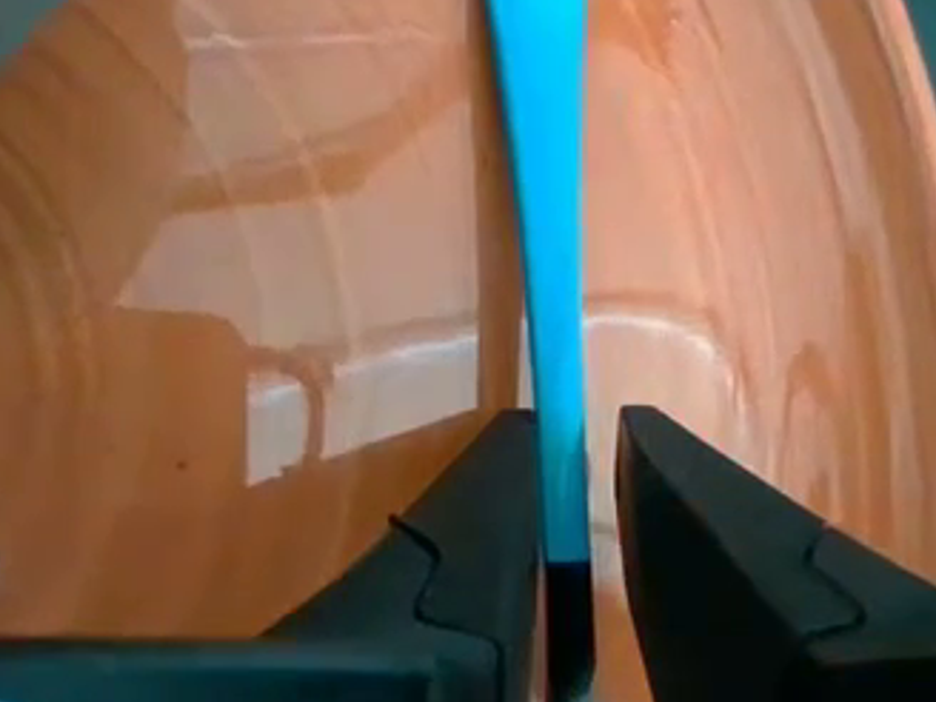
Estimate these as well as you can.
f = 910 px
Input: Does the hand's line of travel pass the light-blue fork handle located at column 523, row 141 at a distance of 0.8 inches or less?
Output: nope
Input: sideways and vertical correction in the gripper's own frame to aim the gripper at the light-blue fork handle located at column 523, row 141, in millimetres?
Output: left: 6 millimetres; up: 34 millimetres
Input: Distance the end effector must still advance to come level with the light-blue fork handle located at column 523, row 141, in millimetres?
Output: 11 millimetres
